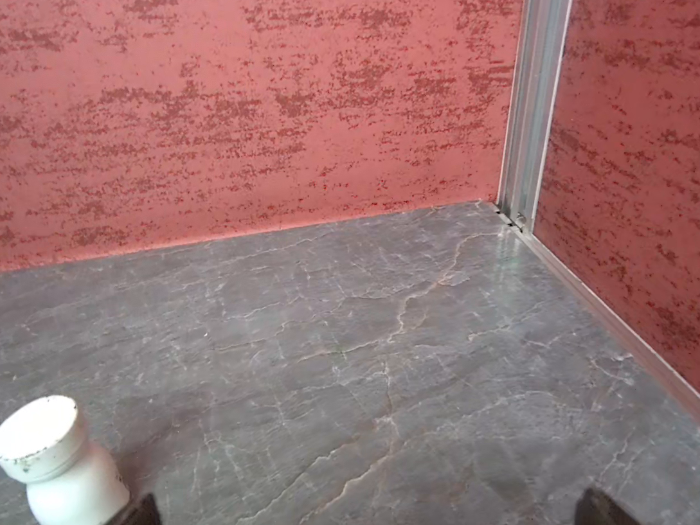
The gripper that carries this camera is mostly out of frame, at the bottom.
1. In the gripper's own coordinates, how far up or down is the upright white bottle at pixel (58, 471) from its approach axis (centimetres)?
The gripper's vertical error to the upright white bottle at pixel (58, 471), expressed in its own frame, is 6.3 cm down.
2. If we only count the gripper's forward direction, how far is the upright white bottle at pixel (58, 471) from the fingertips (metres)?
The axial distance from the jaws to the upright white bottle at pixel (58, 471) is 0.066 m.
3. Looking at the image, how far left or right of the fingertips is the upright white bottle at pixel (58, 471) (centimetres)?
The side-to-side move that centers the gripper on the upright white bottle at pixel (58, 471) is 12.4 cm left.
